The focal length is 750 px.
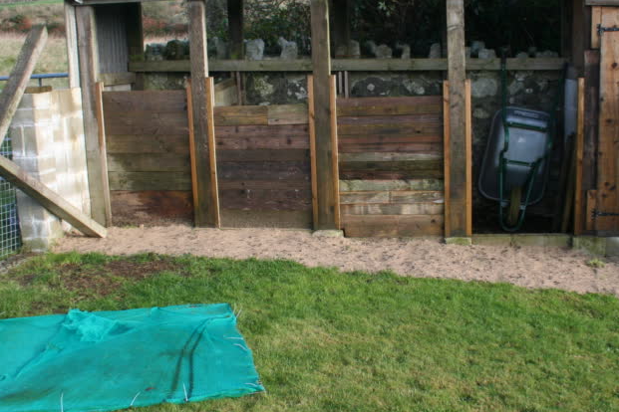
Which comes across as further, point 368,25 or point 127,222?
point 368,25

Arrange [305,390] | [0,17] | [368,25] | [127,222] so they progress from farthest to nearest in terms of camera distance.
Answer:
[0,17] → [368,25] → [127,222] → [305,390]

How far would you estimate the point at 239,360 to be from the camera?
5.30 meters

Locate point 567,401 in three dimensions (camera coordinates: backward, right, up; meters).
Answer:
(-4.72, 1.63, -1.24)

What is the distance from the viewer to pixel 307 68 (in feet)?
29.2

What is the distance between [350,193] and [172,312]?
2.93 metres

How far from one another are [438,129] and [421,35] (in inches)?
128

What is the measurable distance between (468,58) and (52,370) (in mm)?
6293

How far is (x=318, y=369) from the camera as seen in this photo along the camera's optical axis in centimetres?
523

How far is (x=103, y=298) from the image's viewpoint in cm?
675

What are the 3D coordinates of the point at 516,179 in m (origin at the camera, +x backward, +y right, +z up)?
(-8.87, 2.48, 0.32)

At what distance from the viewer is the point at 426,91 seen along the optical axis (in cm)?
958

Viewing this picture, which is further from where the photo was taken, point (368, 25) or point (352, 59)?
point (368, 25)

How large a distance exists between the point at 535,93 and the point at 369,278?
368cm

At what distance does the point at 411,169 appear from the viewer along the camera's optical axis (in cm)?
832

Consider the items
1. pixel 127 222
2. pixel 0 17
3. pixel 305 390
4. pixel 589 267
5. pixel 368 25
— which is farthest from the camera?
pixel 0 17

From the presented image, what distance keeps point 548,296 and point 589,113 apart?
2297 millimetres

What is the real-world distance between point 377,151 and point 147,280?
287 cm

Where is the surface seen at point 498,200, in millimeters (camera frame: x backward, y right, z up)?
(-9094, 2318, 67)

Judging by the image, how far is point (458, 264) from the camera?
7.63 metres

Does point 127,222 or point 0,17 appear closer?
point 127,222

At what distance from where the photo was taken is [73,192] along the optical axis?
869 cm

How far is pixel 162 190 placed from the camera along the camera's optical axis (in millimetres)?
8881
